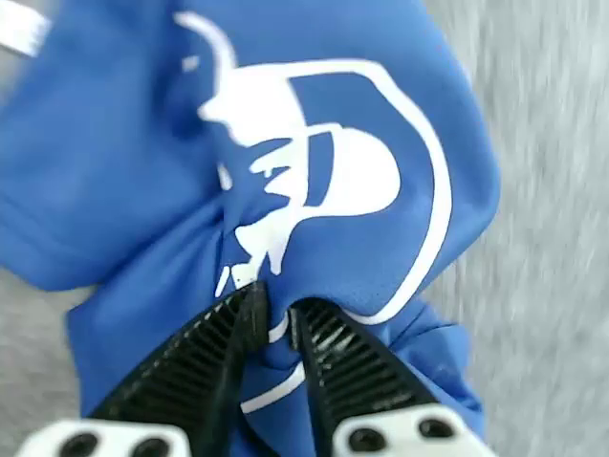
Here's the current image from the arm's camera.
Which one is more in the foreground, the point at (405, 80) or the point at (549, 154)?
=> point at (405, 80)
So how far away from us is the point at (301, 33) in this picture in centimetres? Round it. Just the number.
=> 13
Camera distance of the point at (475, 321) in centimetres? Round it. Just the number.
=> 20
